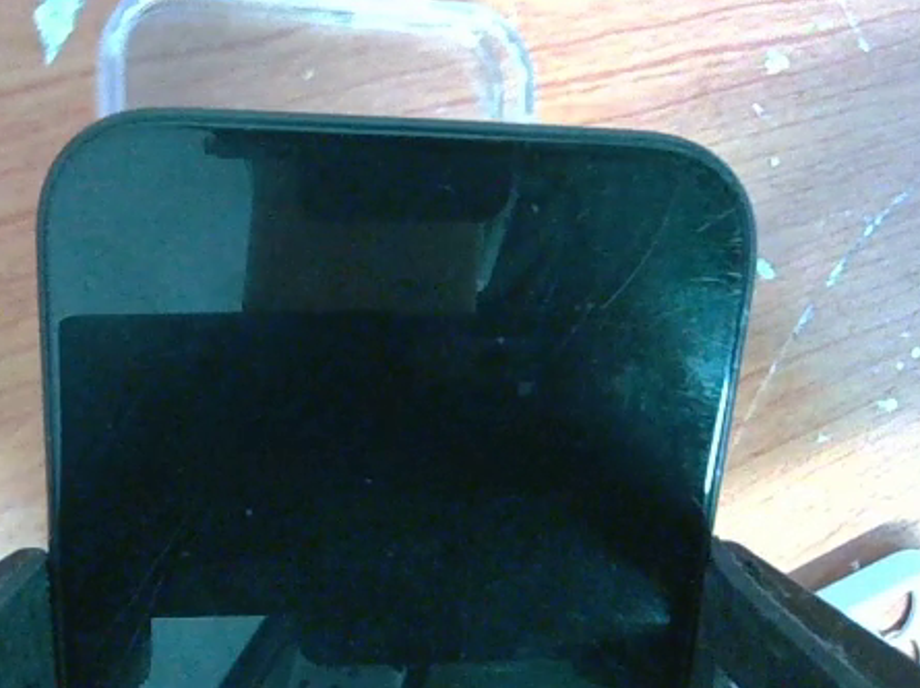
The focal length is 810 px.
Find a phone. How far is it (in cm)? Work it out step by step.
Position in the image: (389, 381)
Edge pixels: (48, 452), (722, 452)
Apparent size = 722 - 48 = 674 px
Actual size ~ 7.0 cm
Depth = focal length * actual size / apparent size = 810 * 7.0 / 674 = 8.4 cm
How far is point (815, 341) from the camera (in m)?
0.191
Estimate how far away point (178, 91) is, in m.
0.133
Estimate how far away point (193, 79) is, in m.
0.134
